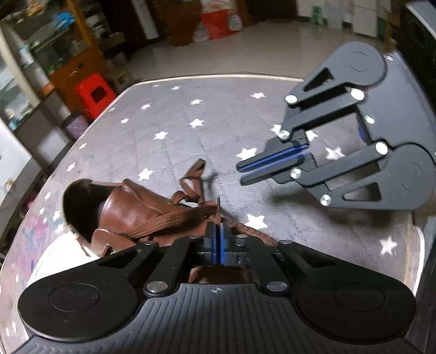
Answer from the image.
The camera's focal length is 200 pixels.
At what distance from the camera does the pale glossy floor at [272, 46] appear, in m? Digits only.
2.259
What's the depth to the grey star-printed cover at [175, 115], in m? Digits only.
0.357
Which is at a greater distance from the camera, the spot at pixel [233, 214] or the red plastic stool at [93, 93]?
red plastic stool at [93, 93]
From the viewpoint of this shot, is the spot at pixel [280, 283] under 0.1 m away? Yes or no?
Yes.
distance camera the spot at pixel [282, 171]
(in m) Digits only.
0.140
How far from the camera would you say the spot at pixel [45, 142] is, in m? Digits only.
1.535
